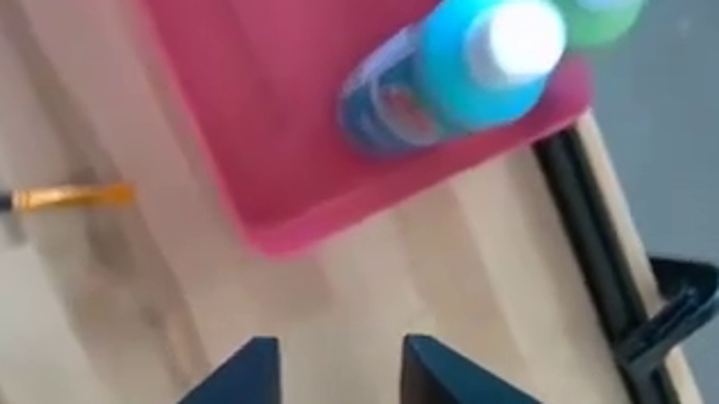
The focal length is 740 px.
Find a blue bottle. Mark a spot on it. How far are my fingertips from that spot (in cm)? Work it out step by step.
Where the fingertips would meet: pixel (358, 373), depth ~ 10.9 cm
Blue bottle: pixel (450, 82), depth ~ 26.5 cm
Ahead = object depth - fingertip depth = 26.5 - 10.9 = 15.6 cm
Right of the fingertips ~ 4.8 cm
Down from the fingertips ~ -7.8 cm
Straight-line distance = sqrt(ahead**2 + right**2 + down**2) = sqrt(15.6**2 + 4.8**2 + (-7.8)**2) = 18.1 cm
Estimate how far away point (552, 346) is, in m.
0.428
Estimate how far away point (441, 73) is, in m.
0.266
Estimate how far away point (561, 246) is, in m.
0.427
